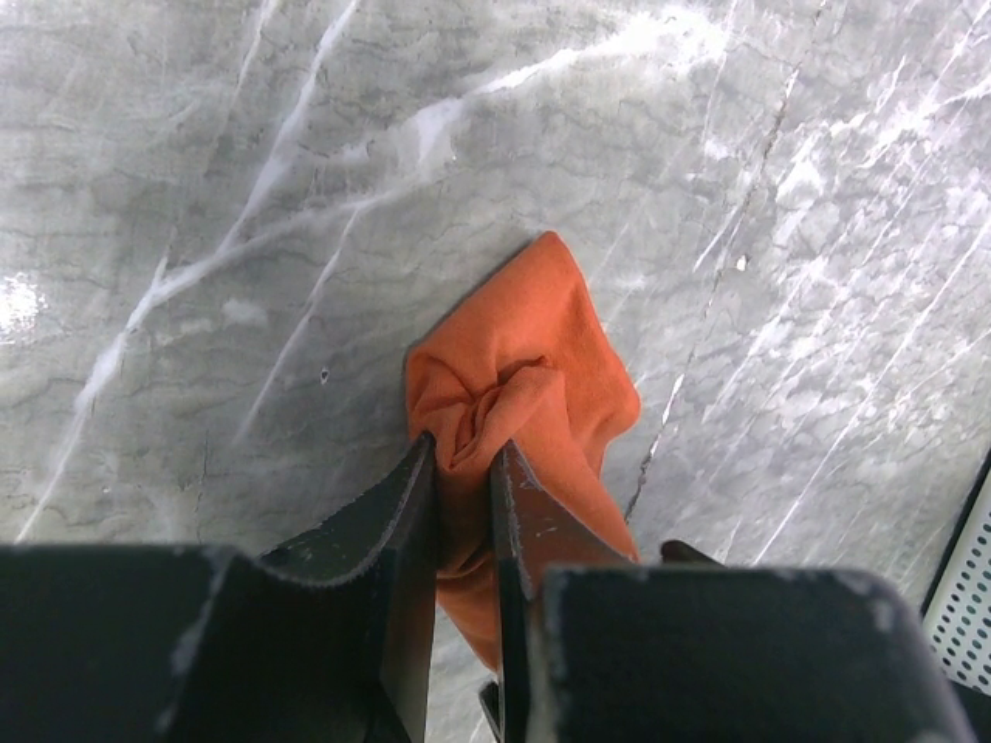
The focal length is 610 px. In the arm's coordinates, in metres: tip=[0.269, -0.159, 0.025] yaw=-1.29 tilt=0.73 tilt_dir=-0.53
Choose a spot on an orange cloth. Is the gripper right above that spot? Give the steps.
Orange cloth: pixel (521, 367)
Where the gripper would land: (469, 447)
Gap right in the picture ~ 0.019 m
Gap up in the picture ~ 0.014 m
Picture right, in the arm's axes = (cos(yaw), sin(yaw)) = (cos(-1.29), sin(-1.29)) = (0.277, -0.961)
Picture up, in the arm's axes = (-sin(yaw), cos(yaw)) = (0.961, 0.277)
Move = gap right * picture right + gap up * picture up = 0.019 * (0.277, -0.961) + 0.014 * (0.961, 0.277) = (0.019, -0.014) m
New position = tip + move = (0.269, -0.159) + (0.019, -0.014) = (0.288, -0.173) m
Distance to move = sqrt(0.019**2 + (-0.014)**2) = 0.024 m
Lined up (within 0.02 m)? 0.024 >= 0.02, so no
